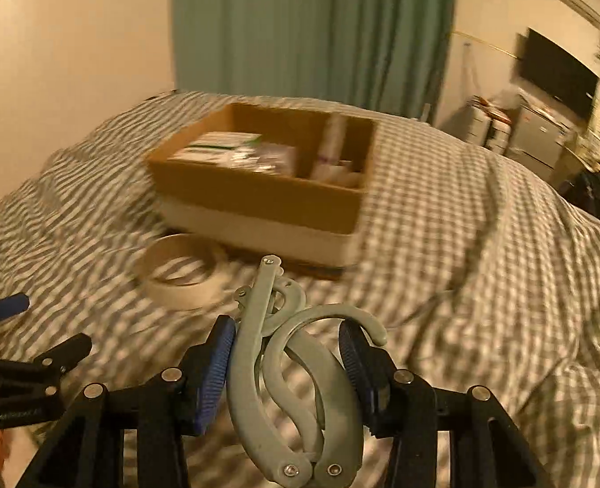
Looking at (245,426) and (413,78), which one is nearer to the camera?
(245,426)

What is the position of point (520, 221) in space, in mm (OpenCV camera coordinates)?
(341, -38, 321)

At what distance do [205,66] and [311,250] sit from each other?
103.0cm

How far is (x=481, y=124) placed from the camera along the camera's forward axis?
1311 millimetres

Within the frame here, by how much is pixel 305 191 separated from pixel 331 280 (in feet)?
0.34

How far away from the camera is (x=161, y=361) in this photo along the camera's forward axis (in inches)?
7.01

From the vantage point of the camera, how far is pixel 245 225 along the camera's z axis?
24.7cm

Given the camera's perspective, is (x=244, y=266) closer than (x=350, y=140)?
Yes

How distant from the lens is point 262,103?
62.2 centimetres

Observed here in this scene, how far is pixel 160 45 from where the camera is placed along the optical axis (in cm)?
58.9

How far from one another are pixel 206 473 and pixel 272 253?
20.0 centimetres

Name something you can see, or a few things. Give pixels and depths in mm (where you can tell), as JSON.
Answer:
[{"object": "checked bedspread", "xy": [465, 243], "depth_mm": 301}, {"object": "grey folding hanger hook", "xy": [288, 390]}]

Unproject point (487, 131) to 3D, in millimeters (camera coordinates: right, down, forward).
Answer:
(1187, -712, 1324)

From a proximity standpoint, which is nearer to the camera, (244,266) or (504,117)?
(244,266)

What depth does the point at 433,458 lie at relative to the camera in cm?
4.3

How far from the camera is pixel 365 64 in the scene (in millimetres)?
1820

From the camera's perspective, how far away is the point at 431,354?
19.9 cm

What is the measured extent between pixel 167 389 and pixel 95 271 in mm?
264
